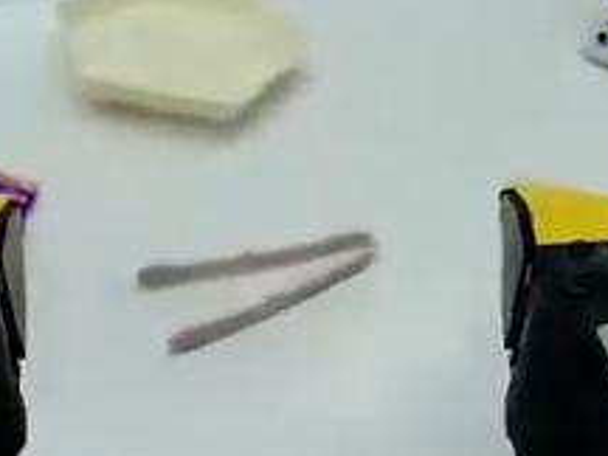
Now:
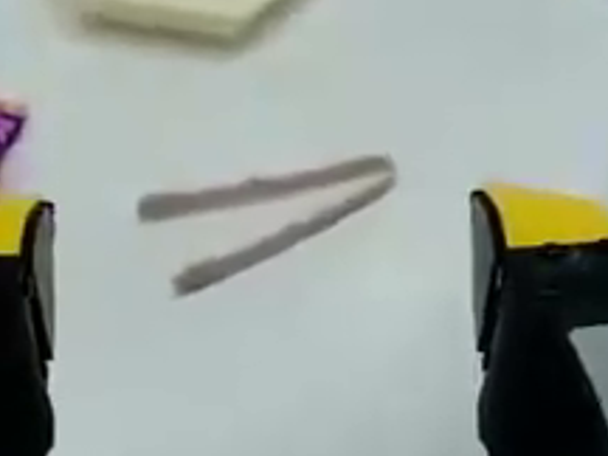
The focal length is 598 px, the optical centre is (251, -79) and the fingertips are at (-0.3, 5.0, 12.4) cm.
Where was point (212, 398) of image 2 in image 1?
[201, 446]
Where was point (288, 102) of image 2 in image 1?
[281, 182]
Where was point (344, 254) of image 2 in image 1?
[331, 322]
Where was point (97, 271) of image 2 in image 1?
[98, 331]
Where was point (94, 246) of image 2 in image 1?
[96, 308]
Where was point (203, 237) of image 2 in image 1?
[198, 304]
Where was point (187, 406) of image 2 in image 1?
[177, 453]
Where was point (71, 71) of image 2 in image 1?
[80, 151]
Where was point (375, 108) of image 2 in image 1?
[363, 186]
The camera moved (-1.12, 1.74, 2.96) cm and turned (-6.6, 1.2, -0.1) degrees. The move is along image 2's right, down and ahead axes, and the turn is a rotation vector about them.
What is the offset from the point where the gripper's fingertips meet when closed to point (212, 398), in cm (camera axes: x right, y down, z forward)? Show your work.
Same point in image 1: (201, 446)
Lens distortion: too large to triangulate
Depth ~ 18.8 cm
Right of the camera ~ -1.6 cm
Down from the camera ~ 19.6 cm
Offset = (right, down, depth) - fingertips = (-1.6, 19.6, 18.8) - (-0.3, 5.0, 12.4) = (-1.3, 14.6, 6.4) cm
Would the fingertips close on that exact spot? no
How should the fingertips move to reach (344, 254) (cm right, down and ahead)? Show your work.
Same point in image 1: (331, 322)
Lens distortion: noticeable, but triangulation still works here
With the camera's turn undone = (331, 322) rotated by (6.6, -1.2, 0.1) degrees = (313, 228)
Disparity in x = 313 - 344 = -31 px
Pixels from centre = 313 - 251 = 62 px
Depth = (focal length * move right - pixels from centre * move ahead) / disparity = (598 * (-1.12) - 62 * 2.96) / (-31) = (-669.76 - 183.52) / (-31) = -853.28 / (-31) = 27.5 cm
Right of the camera ~ 4.9 cm
Down from the camera ~ 17.4 cm
Offset = (right, down, depth) - fingertips = (4.9, 17.4, 27.5) - (-0.3, 5.0, 12.4) = (5.2, 12.4, 15.1) cm
Would the fingertips close on that exact spot? no
